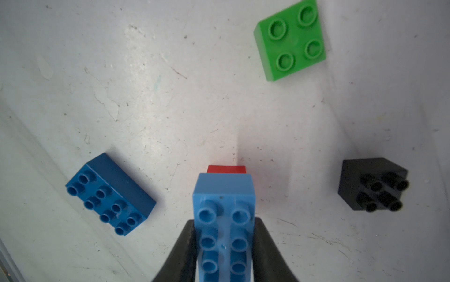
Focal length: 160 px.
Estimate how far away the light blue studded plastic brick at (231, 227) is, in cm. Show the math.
Real size ≈ 2.8 cm
Endpoints: (195, 227), (253, 227)
Size in pixels = 253 - 195 = 58 px
Distance = focal length * real size / size in pixels = 160 * 2.8 / 58 = 7.7 cm
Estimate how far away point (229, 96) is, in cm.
11.8
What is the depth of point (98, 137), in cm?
13.5
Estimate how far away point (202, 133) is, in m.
0.128
